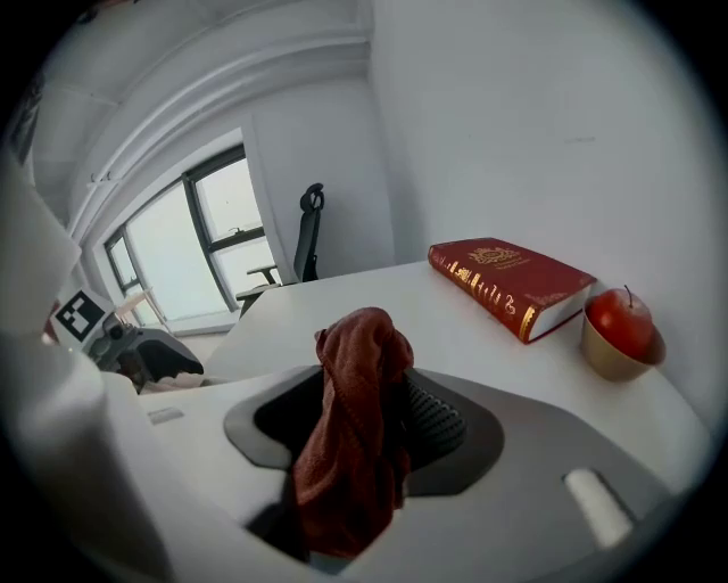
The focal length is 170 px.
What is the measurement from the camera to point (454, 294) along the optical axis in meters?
0.28

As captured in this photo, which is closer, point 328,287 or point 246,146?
point 328,287

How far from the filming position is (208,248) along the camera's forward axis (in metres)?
1.49

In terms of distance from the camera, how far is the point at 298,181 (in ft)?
3.89

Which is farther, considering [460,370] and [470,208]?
[470,208]

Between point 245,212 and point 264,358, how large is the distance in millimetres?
1832

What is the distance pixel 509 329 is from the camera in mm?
174

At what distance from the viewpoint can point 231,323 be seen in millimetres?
1589

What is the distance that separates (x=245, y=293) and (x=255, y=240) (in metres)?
1.03

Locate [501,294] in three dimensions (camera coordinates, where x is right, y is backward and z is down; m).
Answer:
(0.173, -0.182, 0.010)

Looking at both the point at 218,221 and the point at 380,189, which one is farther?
the point at 218,221

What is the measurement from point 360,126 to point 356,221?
77.0cm

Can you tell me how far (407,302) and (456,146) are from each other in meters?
0.51

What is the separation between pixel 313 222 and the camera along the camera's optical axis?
3.056 feet

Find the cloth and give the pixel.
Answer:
(358, 376)

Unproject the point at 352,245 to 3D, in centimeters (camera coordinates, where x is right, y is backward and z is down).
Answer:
(-10.2, -145.0, -35.2)

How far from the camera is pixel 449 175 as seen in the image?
1.593 ft

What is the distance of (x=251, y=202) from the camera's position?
4.641 ft
